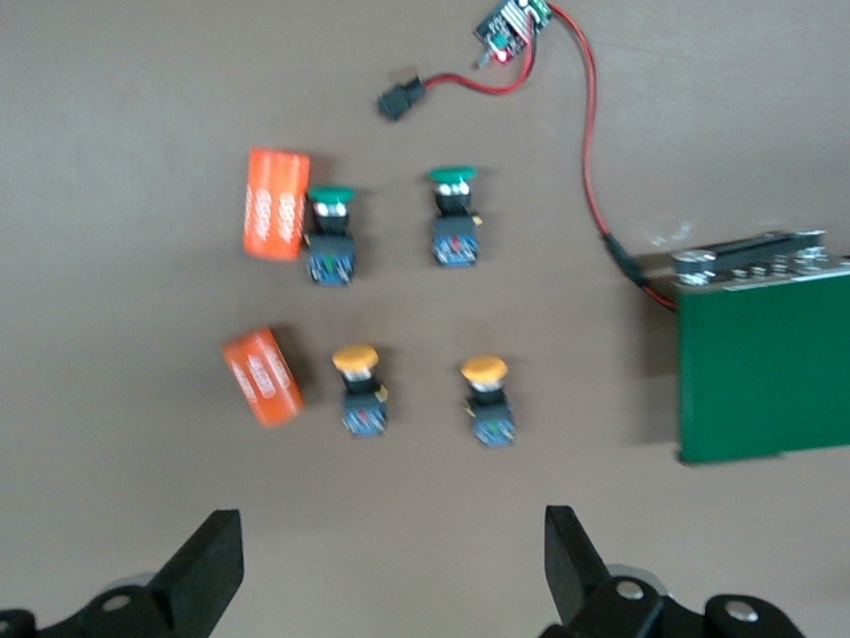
If the robot picked up the small circuit board seen at column 502, row 32, which horizontal direction would it need to carry it to reach the orange cylinder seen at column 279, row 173?
Options: right | left
=> left
Does the yellow-capped button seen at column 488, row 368 have to be pushed rightward to align with the gripper, assuming the gripper remains in place?
Options: Yes | No
=> No
Moving forward 10 centimeters, would the gripper's fingertips stop short of the small circuit board seen at column 502, row 32?
Options: No | Yes
=> Yes
